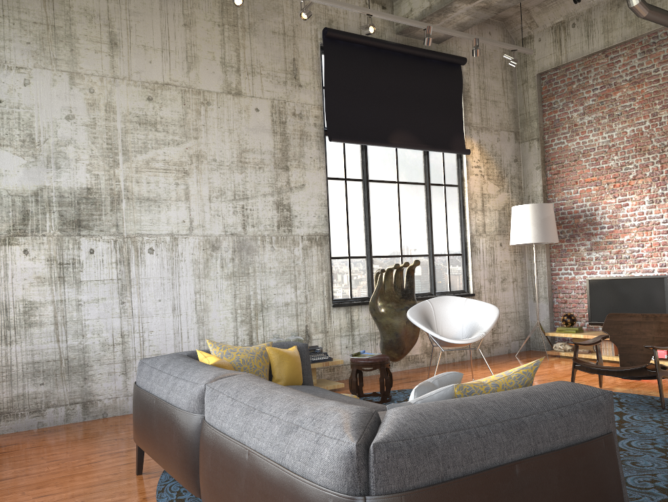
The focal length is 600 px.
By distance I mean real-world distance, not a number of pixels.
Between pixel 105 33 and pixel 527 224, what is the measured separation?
5.99 metres

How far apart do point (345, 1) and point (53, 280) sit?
5105 mm

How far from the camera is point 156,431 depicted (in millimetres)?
3478

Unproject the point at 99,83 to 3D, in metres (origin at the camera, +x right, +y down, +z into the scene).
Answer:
(-2.42, -1.73, 6.26)

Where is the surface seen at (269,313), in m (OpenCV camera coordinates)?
(-0.77, 0.74, 7.15)

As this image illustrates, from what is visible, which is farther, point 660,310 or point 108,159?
point 660,310

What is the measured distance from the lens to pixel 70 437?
5.31m

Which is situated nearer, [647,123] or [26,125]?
[26,125]

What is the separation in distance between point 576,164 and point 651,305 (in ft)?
7.88

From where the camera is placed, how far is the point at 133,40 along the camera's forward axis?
21.3 ft

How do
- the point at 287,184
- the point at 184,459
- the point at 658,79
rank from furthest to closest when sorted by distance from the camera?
the point at 658,79, the point at 287,184, the point at 184,459

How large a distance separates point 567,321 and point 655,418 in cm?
376

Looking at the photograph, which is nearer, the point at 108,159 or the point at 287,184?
the point at 108,159

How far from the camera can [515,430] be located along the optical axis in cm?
210

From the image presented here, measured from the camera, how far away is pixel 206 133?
686 centimetres

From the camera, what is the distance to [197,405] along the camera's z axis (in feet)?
9.91

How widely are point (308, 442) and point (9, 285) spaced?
473cm

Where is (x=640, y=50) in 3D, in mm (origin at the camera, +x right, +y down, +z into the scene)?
(4140, -2702, 8203)

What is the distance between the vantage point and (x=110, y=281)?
243 inches

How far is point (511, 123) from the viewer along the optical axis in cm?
970

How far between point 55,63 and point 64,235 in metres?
1.72

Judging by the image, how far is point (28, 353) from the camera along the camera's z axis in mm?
5726

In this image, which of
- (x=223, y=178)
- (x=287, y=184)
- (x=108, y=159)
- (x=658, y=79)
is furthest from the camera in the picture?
(x=658, y=79)
